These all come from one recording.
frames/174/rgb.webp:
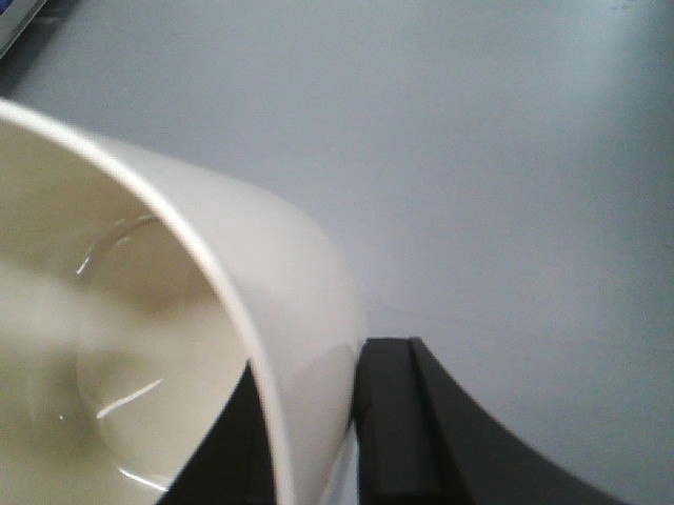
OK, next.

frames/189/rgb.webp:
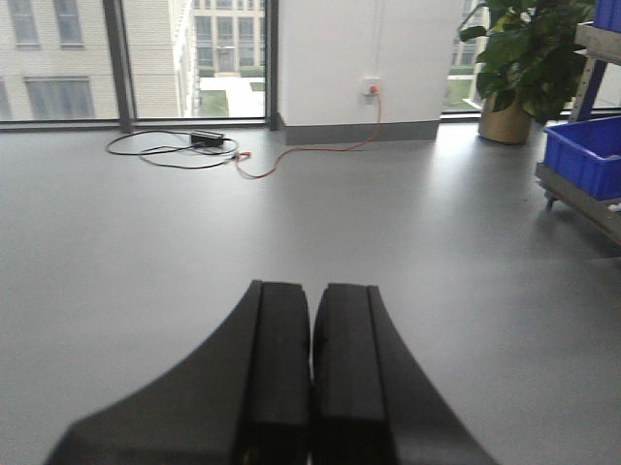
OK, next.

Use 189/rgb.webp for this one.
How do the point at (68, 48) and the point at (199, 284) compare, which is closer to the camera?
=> the point at (199, 284)
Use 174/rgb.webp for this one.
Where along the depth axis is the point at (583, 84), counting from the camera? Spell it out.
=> one hundred fifty-six centimetres
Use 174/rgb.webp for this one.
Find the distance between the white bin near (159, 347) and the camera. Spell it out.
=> sixteen centimetres
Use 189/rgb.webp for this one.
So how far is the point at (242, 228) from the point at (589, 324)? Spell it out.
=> one hundred twenty-seven centimetres
